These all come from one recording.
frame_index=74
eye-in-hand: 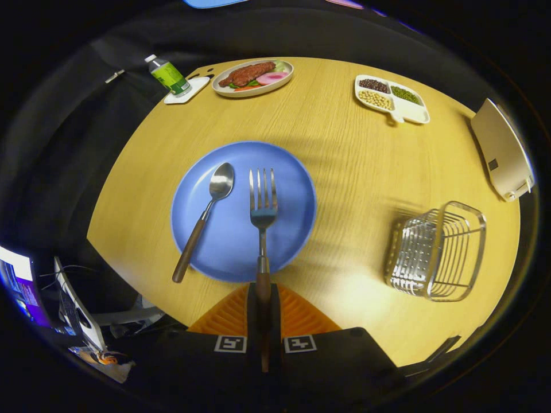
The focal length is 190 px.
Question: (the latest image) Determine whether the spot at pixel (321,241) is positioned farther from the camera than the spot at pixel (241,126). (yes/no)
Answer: No.

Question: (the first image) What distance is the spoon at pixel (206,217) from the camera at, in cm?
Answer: About 24.0 centimetres.

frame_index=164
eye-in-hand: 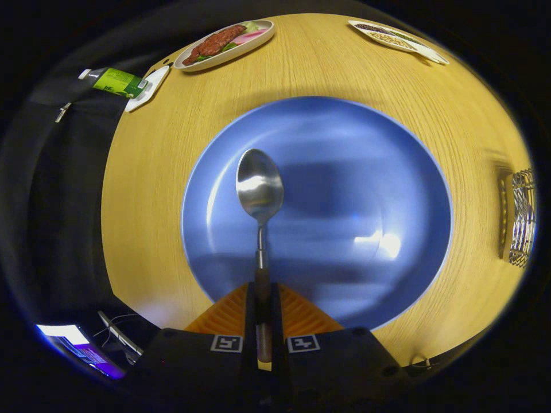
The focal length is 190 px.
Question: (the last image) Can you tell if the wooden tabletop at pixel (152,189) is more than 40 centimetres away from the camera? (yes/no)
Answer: No.

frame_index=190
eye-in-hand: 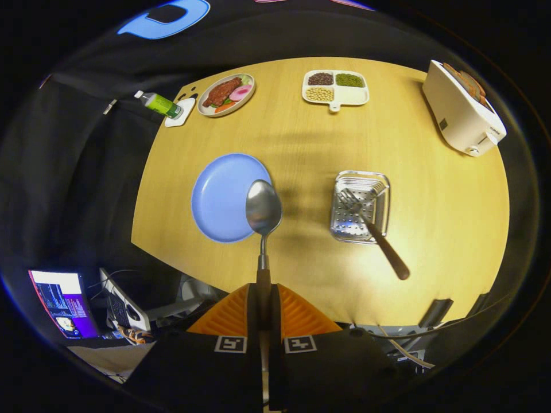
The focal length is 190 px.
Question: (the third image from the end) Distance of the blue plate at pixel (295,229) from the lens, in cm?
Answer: About 22.1 centimetres.

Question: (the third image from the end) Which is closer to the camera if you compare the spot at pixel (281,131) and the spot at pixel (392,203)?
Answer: The spot at pixel (392,203).

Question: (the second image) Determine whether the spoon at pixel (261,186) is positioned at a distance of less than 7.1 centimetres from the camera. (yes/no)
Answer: No.

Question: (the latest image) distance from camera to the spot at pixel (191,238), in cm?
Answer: About 43.4 centimetres.

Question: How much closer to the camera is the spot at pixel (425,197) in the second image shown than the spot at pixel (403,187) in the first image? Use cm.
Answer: 11.8 centimetres.

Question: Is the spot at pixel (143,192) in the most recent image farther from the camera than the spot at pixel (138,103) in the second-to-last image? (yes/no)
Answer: Yes.

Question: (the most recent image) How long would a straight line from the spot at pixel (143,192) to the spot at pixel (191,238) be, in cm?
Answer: About 32.3 centimetres.

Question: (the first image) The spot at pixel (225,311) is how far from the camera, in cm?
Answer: About 9.3 centimetres.

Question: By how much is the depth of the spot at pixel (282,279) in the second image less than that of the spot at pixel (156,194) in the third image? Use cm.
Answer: 37.8 centimetres.

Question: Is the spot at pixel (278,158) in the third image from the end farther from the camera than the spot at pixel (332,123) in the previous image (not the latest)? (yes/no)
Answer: Yes.

